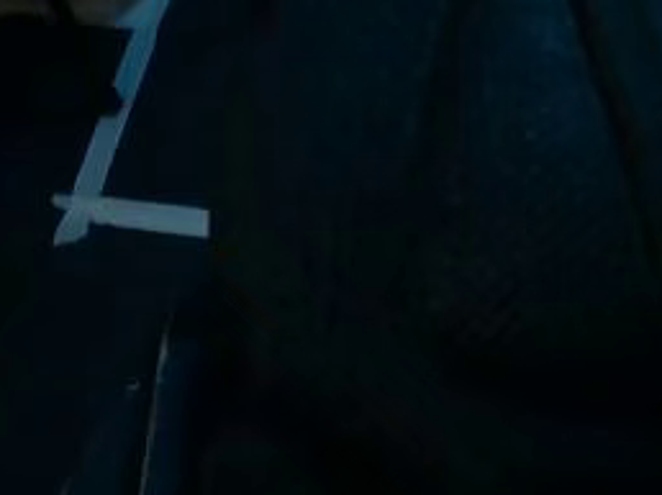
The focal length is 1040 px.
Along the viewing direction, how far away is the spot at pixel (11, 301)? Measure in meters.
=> 0.93
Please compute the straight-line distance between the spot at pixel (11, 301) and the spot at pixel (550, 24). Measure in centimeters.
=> 92
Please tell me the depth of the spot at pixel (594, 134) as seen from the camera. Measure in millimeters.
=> 65
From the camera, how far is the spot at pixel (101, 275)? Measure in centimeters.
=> 95
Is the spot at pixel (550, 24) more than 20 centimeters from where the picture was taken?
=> no
